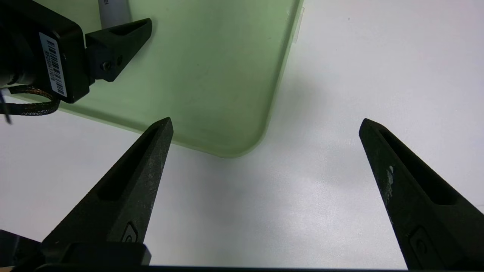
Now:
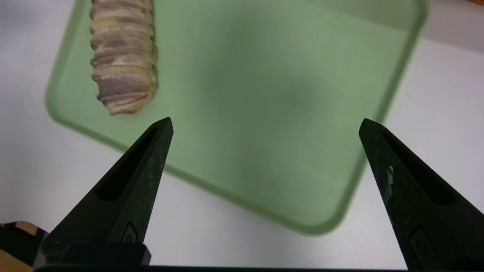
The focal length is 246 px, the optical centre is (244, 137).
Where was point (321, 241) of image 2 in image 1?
[248, 164]
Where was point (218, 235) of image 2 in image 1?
hidden
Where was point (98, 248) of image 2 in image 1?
on the gripper
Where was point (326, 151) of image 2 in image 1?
[242, 57]
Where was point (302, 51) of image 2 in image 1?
out of view
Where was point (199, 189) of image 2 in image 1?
[103, 125]
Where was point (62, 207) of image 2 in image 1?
out of view
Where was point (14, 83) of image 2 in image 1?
out of view
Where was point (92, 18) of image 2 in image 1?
out of view
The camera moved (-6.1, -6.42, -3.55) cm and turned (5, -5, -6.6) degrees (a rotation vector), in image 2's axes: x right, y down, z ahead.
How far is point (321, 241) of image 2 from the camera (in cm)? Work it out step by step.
Same point in image 1: (248, 164)
Lens distortion: small
With the camera's turn undone = (248, 164) rotated by (-5, 5, 6.6) degrees = (265, 188)
Parallax in x = 265 − 321 = -56 px
Pixels from centre = 265 − 244 = 21 px
Depth = (focal length × move right − pixels from centre × move ahead) ÷ parallax = (246 × (-6.1) − 21 × (-3.55)) ÷ (-56) = (-1500.6 − (-74.55)) ÷ (-56) = -1426.05 ÷ (-56) = 25.5 cm
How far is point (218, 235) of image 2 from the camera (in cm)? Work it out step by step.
Same point in image 1: hidden, so can't triangulate
Depth ≈ 27.5 cm
